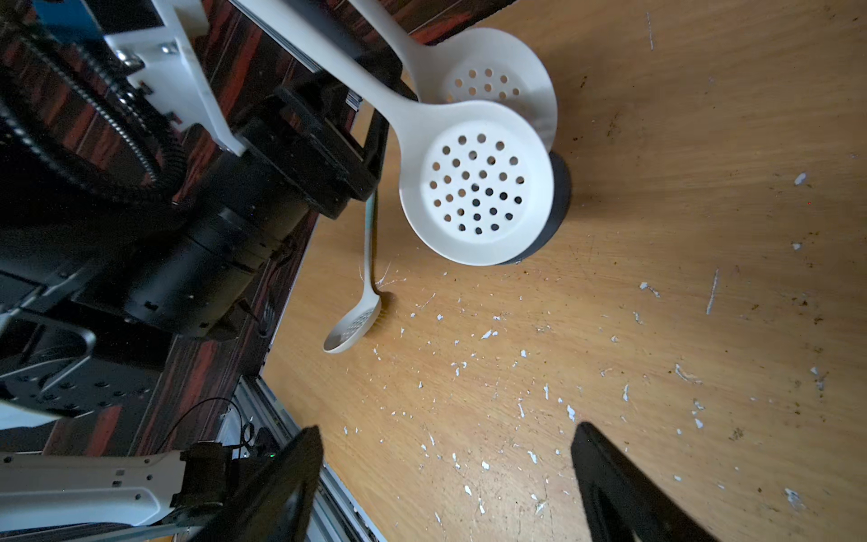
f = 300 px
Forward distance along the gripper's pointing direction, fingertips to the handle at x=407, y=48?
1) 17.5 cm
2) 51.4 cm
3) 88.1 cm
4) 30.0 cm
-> 1
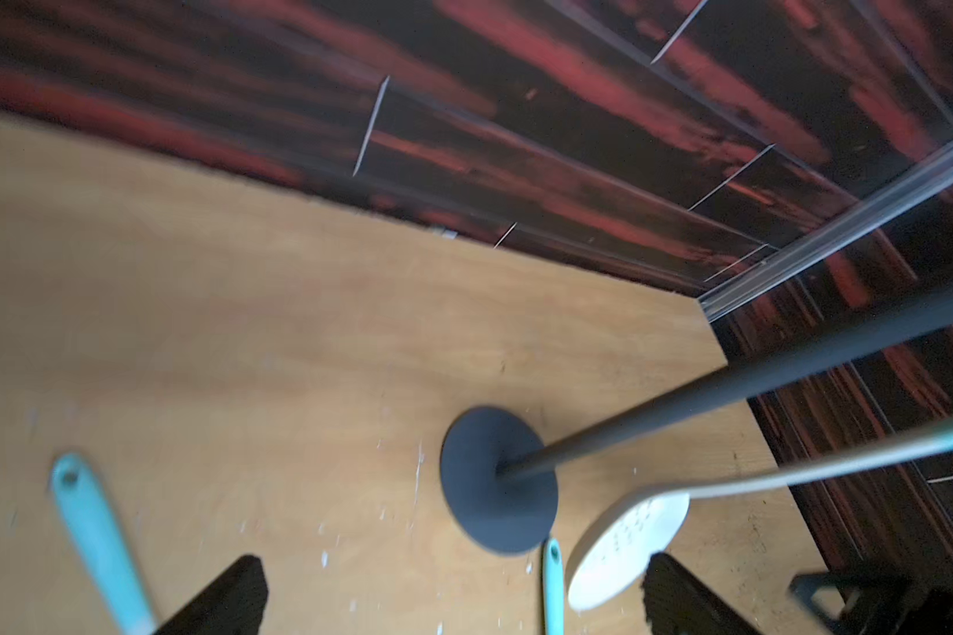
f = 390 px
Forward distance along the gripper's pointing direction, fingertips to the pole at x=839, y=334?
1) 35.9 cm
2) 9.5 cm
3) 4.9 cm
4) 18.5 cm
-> 2
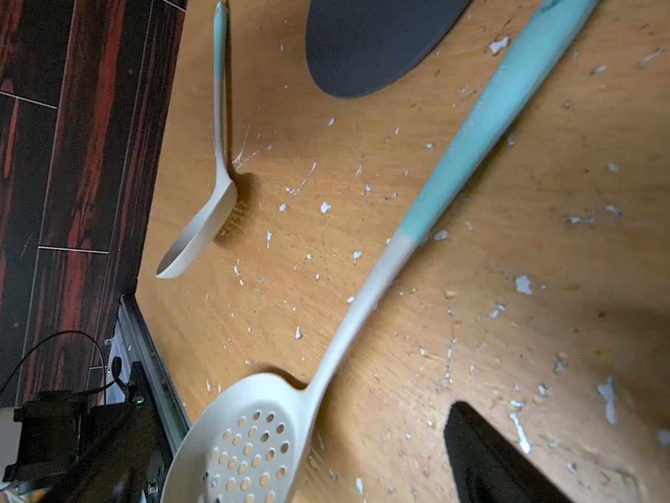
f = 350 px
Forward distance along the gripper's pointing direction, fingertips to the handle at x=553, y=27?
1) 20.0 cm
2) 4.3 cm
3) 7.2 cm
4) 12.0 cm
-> 3
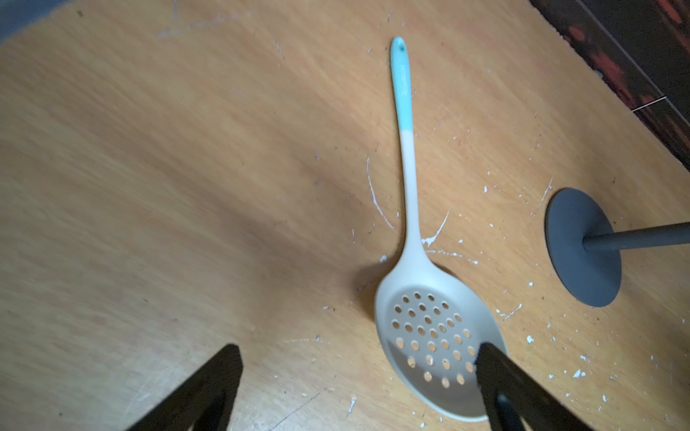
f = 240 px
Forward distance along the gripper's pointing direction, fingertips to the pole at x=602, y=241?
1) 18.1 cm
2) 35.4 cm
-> 1
